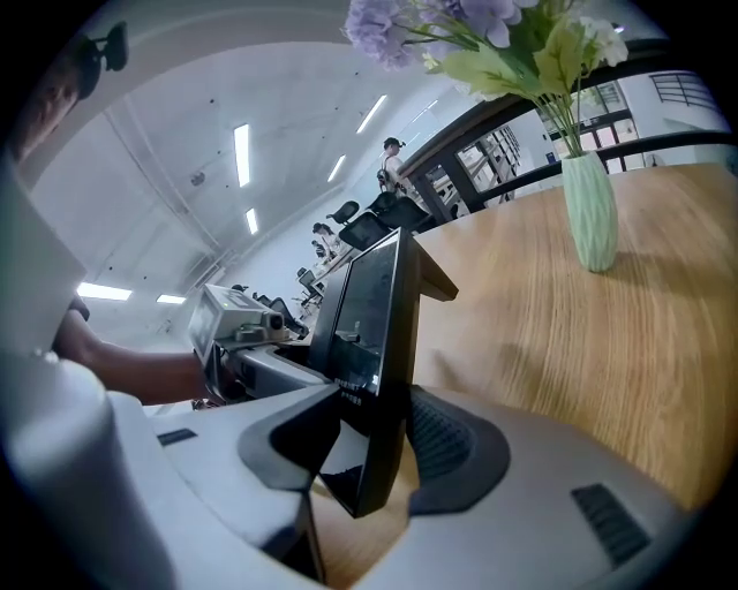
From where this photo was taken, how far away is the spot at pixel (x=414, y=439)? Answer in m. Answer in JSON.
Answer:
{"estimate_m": 0.08}
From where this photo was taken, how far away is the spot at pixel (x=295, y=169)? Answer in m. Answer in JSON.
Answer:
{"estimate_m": 3.62}
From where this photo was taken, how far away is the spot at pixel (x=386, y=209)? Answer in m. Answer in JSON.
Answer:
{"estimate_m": 1.43}
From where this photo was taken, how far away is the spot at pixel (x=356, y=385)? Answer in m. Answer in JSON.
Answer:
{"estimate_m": 0.10}
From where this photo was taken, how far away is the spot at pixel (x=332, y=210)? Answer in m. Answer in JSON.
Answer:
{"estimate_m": 5.19}
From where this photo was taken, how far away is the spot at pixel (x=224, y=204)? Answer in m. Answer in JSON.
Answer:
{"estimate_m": 2.78}
